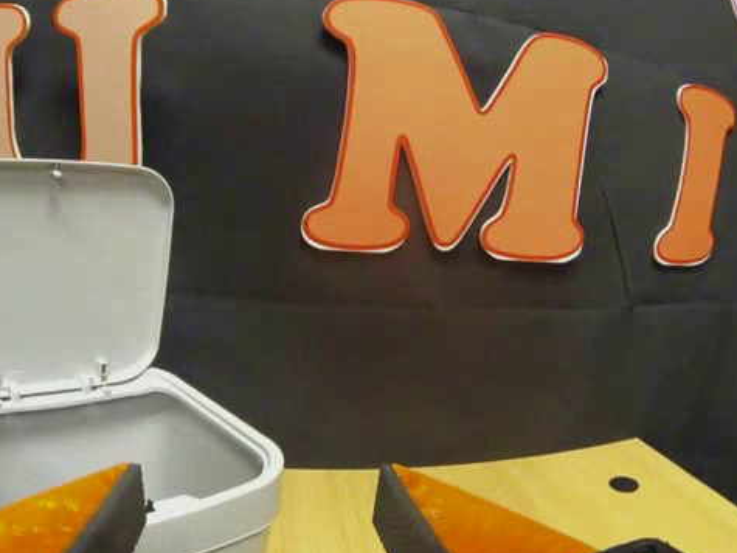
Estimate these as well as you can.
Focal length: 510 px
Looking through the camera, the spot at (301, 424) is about 0.642 m away.
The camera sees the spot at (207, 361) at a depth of 0.581 m.
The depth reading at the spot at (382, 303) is 0.600 m.
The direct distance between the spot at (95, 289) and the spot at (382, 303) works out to 0.339 m.
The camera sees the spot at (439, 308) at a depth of 0.619 m.
